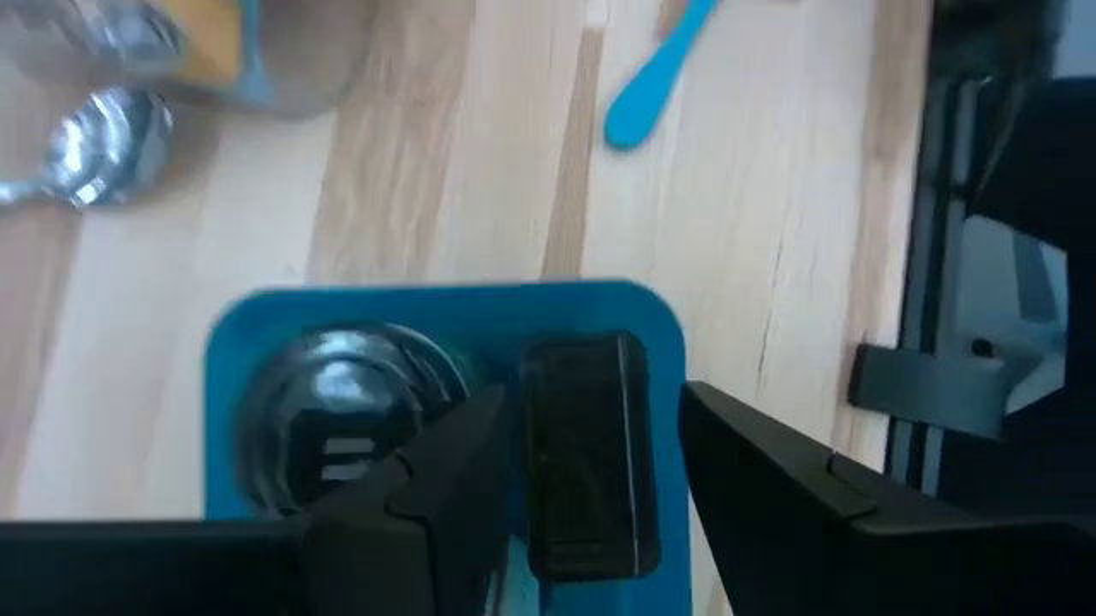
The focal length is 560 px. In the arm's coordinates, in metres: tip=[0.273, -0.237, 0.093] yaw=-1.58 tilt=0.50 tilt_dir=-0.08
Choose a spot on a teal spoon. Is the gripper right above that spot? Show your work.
Teal spoon: pixel (641, 101)
Spot straight below the gripper: (602, 410)
Gap right in the image ~ 0.029 m
Gap up in the image ~ 0.117 m
Image right, in the arm's axes = (cos(yaw), sin(yaw)) = (cos(-1.58), sin(-1.58)) = (-0.009, -1.000)
Image up, in the arm's axes = (-sin(yaw), cos(yaw)) = (1.000, -0.009)
Move = gap right * image right + gap up * image up = 0.029 * (-0.009, -1.000) + 0.117 * (1.000, -0.009) = (0.117, -0.030) m
Target = tip + move = (0.273, -0.237) + (0.117, -0.030) = (0.390, -0.267) m
Length of the move = sqrt(0.117**2 + (-0.030)**2) = 0.121 m
Lined up (within 0.02 m)? 0.121 >= 0.02, so no
